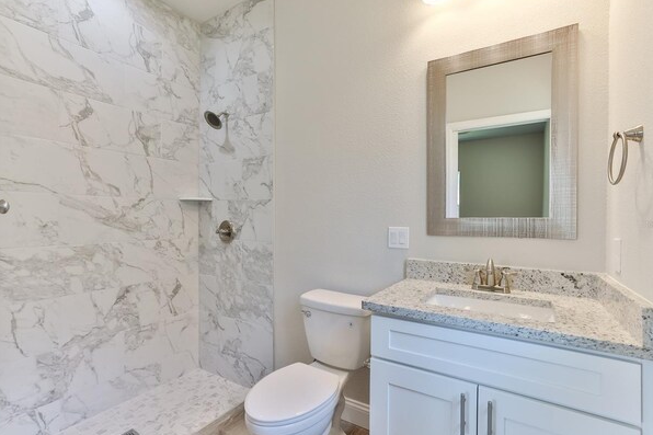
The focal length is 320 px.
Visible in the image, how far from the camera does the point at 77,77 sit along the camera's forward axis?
5.91ft

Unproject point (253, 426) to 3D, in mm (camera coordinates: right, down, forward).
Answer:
(-277, 800, 1194)

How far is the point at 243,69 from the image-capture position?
220 cm

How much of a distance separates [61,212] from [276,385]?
1.48m

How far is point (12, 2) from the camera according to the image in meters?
1.57

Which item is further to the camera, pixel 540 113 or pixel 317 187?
pixel 317 187

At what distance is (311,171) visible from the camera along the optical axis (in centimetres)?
192

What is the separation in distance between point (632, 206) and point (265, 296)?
1.84 meters

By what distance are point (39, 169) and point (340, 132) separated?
159cm

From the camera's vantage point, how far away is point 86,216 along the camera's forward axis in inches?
72.2

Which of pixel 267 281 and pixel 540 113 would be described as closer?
pixel 540 113

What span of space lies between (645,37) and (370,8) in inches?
48.4

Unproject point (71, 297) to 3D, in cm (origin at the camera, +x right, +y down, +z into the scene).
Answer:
(-141, 45, 176)

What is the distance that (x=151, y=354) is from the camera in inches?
83.7

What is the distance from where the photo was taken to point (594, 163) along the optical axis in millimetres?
1236

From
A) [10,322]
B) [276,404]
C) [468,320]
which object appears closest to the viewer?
[468,320]

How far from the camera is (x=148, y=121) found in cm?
213

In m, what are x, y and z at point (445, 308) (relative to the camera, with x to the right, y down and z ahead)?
(0.42, 0.32, 1.10)

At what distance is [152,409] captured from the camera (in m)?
1.91

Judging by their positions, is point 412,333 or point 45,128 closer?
point 412,333

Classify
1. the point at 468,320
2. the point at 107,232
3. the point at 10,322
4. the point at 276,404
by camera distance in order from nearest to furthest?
the point at 468,320
the point at 276,404
the point at 10,322
the point at 107,232

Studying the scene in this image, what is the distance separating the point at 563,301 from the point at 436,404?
630 millimetres

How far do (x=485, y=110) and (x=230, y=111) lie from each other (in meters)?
1.65
